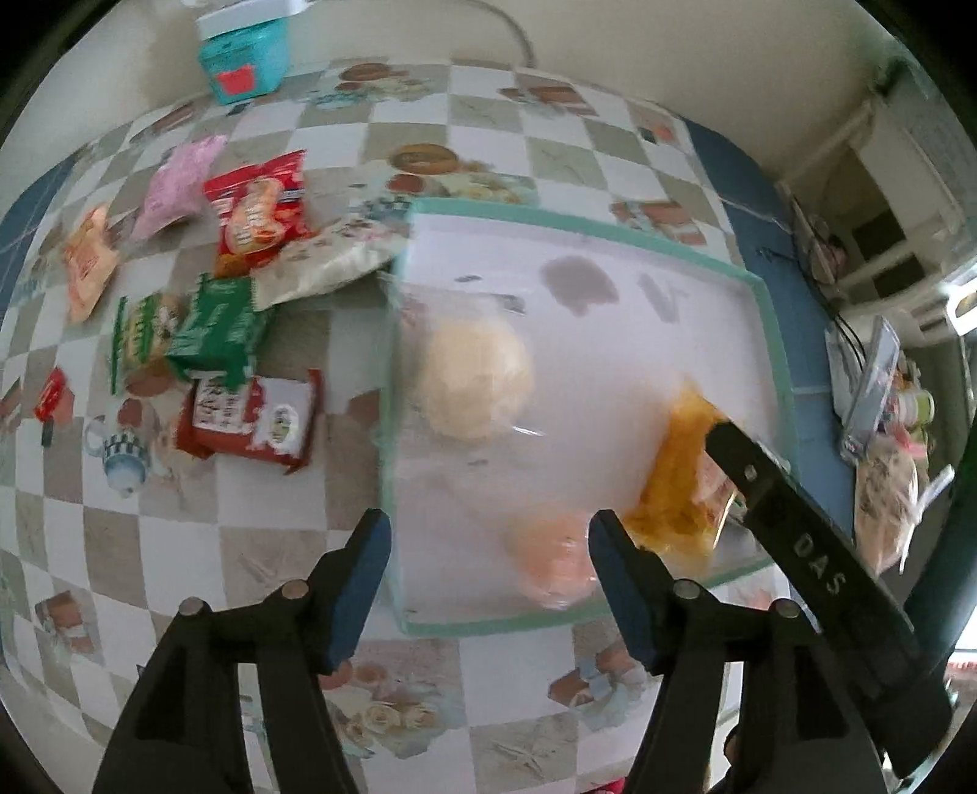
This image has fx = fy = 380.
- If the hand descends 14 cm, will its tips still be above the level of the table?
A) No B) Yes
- A)
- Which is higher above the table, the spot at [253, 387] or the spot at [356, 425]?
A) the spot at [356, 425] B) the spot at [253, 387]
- B)
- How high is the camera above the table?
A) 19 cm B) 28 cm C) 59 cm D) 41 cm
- A)
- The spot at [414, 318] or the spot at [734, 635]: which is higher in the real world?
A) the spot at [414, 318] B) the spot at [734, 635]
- B)
